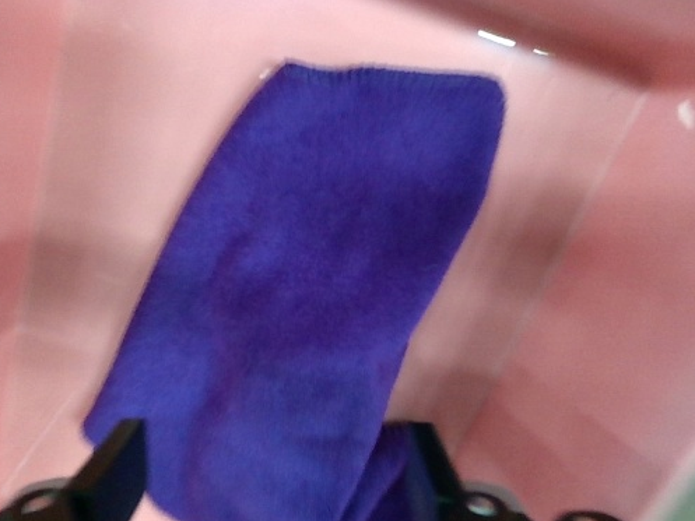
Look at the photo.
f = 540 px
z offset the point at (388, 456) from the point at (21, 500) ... 145 millimetres
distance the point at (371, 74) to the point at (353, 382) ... 121 millimetres
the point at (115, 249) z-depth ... 224 millimetres
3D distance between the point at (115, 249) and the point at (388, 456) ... 153 millimetres
